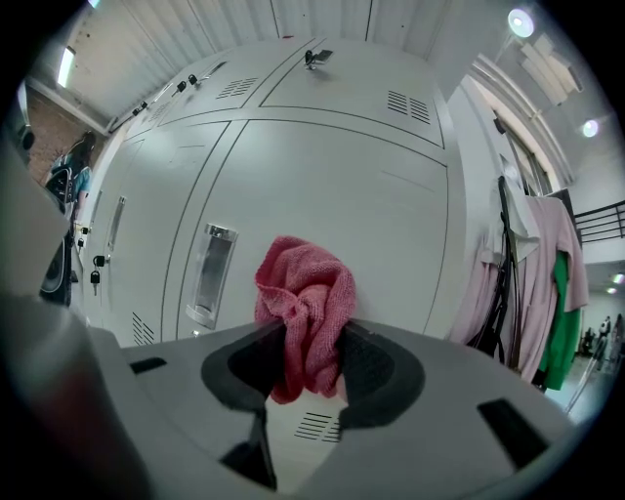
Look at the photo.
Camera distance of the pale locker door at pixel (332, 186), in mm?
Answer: Roughly 133 mm.
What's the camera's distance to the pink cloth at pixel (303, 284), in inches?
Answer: Around 4.1 in.
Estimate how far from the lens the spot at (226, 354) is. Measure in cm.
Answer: Looks like 4.6 cm.
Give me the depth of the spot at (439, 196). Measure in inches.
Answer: Its depth is about 5.0 in.
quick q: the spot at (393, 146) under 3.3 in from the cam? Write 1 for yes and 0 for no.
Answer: 0
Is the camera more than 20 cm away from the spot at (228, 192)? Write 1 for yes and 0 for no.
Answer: 0
